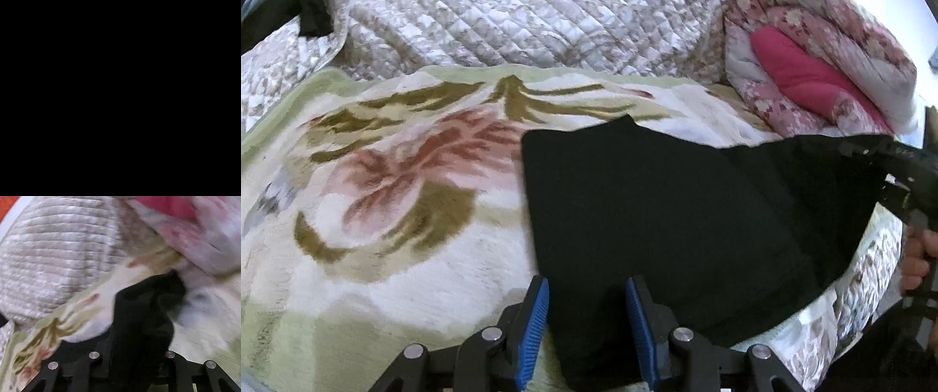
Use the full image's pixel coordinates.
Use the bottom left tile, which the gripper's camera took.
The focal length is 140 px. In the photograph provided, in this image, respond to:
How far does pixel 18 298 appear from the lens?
55.0 cm

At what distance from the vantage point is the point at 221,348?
4.43 inches

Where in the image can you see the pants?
(144,305)

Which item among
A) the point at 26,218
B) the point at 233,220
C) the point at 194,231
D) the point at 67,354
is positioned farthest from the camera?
the point at 26,218

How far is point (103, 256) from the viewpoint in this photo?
49.4 centimetres

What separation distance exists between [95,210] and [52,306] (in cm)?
43.8

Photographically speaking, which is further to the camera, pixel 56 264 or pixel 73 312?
pixel 56 264

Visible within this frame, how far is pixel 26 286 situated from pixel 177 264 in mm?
633

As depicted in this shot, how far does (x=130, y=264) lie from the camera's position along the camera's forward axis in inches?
15.11

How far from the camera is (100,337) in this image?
253 millimetres

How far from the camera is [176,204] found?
20.8 centimetres

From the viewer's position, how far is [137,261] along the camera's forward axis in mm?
376

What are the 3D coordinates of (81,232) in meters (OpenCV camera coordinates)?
(-0.144, -0.220, 0.437)

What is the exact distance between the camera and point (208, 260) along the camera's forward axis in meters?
0.180

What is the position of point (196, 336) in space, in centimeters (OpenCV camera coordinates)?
(9.3, 5.2, 14.1)

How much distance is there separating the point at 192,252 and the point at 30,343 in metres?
0.627

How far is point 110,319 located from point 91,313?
0.233 ft

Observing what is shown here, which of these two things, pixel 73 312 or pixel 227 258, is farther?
pixel 73 312
